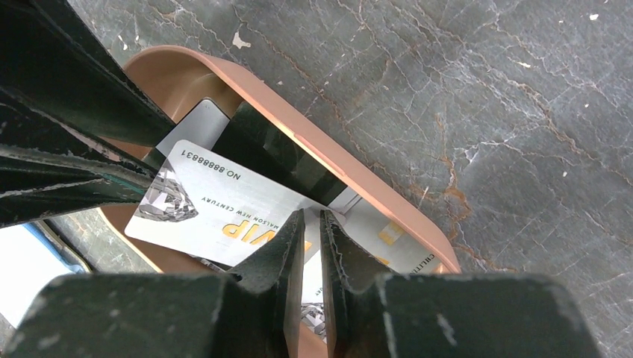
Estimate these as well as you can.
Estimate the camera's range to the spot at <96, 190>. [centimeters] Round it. 12 cm
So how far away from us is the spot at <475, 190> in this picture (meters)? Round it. 0.15 m
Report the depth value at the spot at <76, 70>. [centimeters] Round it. 11 cm
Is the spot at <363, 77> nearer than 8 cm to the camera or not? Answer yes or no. No
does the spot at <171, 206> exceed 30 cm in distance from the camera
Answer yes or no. No
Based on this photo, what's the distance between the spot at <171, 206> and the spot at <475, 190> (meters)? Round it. 0.14 m
